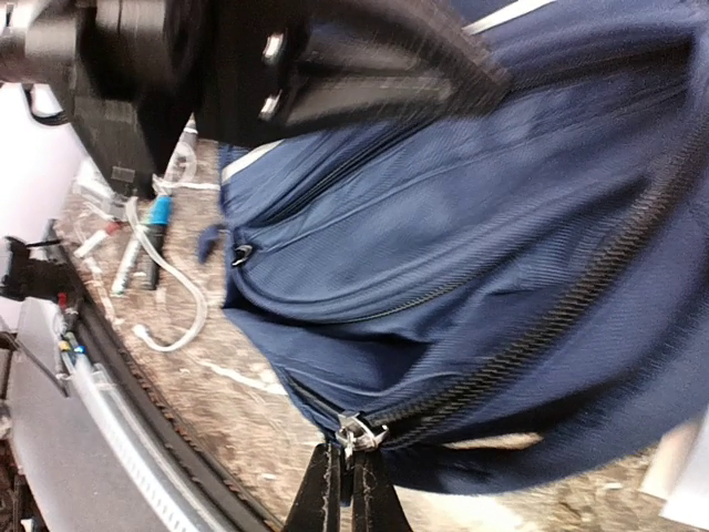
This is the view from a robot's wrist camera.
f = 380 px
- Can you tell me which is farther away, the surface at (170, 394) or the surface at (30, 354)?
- the surface at (30, 354)
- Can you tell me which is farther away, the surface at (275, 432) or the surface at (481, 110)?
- the surface at (275, 432)
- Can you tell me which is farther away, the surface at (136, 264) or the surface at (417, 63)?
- the surface at (136, 264)
